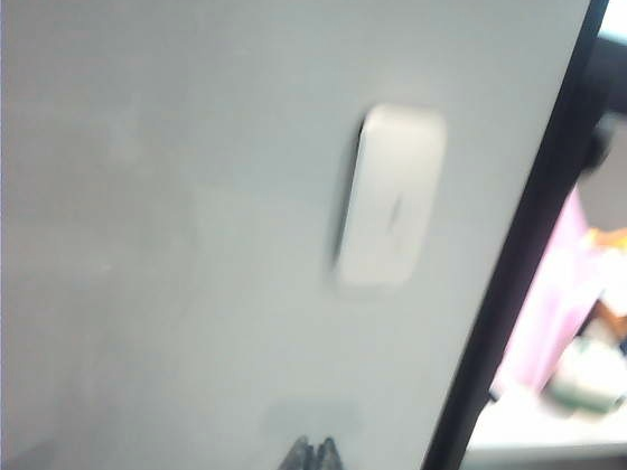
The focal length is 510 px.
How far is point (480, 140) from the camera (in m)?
0.40
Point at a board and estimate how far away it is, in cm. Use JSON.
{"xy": [169, 275], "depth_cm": 38.4}
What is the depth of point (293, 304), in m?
0.43
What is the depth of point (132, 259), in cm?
36.8
